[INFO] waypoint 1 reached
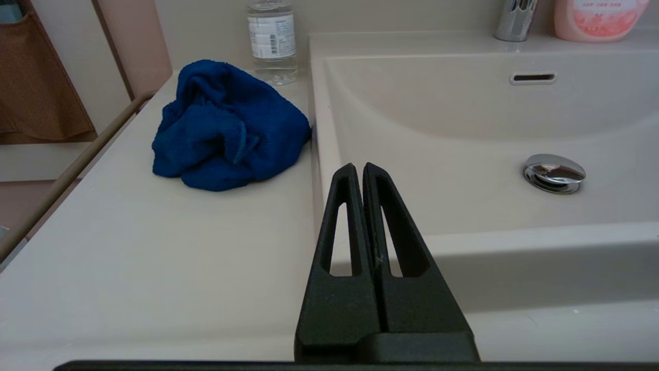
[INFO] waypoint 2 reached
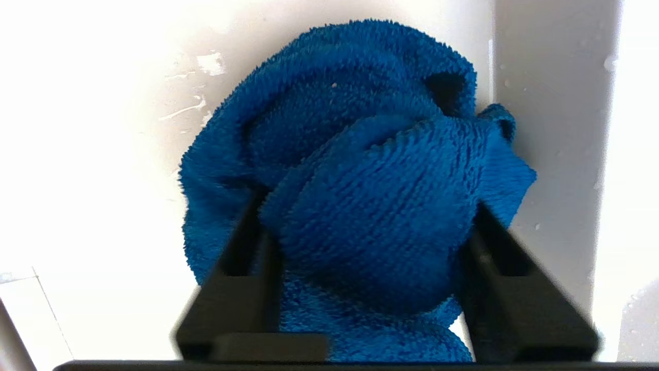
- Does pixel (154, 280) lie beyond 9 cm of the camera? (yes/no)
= yes
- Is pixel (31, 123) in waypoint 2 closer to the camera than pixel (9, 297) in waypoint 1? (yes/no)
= yes
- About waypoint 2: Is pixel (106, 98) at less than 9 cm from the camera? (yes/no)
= no
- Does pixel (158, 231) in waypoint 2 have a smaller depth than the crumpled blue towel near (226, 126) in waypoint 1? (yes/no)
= yes
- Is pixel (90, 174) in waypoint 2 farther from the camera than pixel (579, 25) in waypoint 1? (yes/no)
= no
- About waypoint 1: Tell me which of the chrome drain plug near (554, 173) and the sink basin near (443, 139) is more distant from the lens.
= sink basin
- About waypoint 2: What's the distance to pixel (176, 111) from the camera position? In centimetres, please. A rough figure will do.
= 16
